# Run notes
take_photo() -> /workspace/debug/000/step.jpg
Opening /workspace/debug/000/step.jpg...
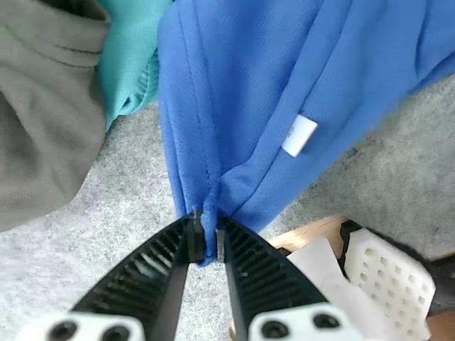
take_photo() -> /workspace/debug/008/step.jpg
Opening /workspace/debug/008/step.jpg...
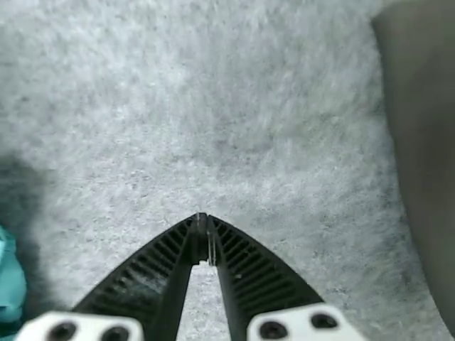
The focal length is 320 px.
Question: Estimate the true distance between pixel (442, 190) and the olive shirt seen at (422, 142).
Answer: 25mm or so.

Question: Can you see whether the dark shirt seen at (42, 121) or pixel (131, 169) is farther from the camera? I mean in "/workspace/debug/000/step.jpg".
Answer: Pixel (131, 169) lies farther out.

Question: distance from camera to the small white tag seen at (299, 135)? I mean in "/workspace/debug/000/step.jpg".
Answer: I'd estimate 136mm.

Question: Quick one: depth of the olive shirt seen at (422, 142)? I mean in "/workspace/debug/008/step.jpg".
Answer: It's about 136mm away.

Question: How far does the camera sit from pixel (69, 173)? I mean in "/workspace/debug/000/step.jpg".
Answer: 163mm.

